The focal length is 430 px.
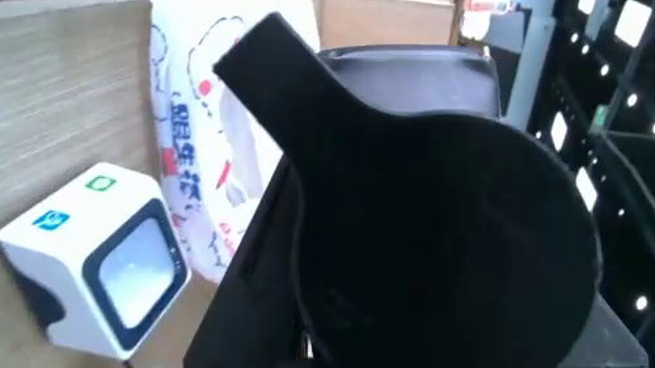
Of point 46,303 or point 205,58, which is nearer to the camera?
point 46,303

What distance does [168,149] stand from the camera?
15.66 inches

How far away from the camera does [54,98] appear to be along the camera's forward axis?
277 millimetres

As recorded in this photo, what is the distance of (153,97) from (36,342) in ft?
0.677

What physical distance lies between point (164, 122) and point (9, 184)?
0.144m

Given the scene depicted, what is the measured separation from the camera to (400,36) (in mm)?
774

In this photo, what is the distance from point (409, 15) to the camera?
0.756m

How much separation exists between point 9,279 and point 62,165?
78mm

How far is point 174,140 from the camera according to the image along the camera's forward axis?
0.392 metres

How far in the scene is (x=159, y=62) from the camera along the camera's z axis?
361 millimetres

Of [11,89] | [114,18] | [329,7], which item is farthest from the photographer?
[329,7]

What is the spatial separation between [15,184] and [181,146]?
145 mm

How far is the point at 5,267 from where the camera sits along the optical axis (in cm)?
27.1

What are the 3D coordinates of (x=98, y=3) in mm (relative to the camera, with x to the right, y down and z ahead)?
(-158, -125, 295)

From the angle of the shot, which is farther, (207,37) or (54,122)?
(207,37)

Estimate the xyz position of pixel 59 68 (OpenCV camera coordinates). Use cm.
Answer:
(-17.2, -7.4, 27.7)

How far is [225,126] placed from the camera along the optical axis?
14.80 inches

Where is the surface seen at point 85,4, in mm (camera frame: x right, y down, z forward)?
(-160, -119, 284)

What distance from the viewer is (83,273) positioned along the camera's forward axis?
0.872 ft

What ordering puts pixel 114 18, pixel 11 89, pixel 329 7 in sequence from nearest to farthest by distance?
1. pixel 11 89
2. pixel 114 18
3. pixel 329 7

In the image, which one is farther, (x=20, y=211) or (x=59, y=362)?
(x=59, y=362)

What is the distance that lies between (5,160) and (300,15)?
303mm
